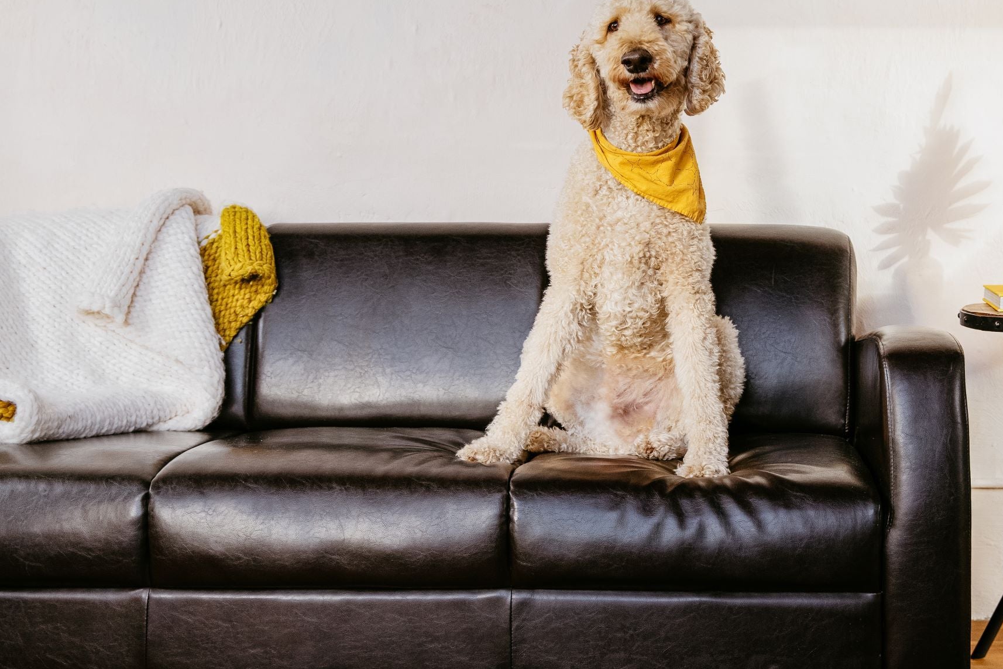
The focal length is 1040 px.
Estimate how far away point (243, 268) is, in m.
2.375
